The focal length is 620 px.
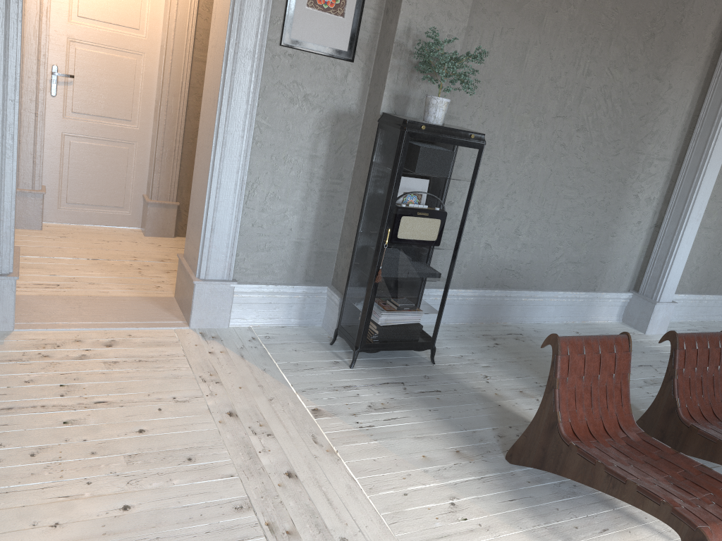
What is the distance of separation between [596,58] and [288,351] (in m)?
3.04

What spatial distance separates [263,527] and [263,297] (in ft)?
6.03

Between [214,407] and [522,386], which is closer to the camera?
[214,407]

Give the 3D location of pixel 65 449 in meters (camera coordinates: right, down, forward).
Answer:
(-1.28, 0.71, 2.49)

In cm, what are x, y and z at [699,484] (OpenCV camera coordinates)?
(127, 88, 255)

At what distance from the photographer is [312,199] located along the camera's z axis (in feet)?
12.7

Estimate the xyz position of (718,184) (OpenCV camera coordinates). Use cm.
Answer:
(304, -79, 574)

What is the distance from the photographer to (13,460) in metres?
2.36

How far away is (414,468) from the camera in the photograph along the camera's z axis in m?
2.85

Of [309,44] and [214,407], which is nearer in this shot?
[214,407]

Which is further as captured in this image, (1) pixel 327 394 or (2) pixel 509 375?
(2) pixel 509 375

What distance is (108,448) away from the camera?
2.54 meters

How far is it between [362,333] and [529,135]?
198 cm

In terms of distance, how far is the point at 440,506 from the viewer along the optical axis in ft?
8.63

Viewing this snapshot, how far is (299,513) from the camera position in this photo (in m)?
2.41

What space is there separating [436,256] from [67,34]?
3.29m

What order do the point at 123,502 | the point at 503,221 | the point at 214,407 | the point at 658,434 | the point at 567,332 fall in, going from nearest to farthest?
the point at 123,502 → the point at 214,407 → the point at 658,434 → the point at 503,221 → the point at 567,332

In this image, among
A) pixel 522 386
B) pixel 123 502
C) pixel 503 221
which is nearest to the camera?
pixel 123 502

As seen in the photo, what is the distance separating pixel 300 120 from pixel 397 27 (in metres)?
0.76

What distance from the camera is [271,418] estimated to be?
3005 millimetres

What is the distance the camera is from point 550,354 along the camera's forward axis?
4.57 m

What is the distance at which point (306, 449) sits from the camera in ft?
9.25

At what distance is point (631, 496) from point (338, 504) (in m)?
1.16
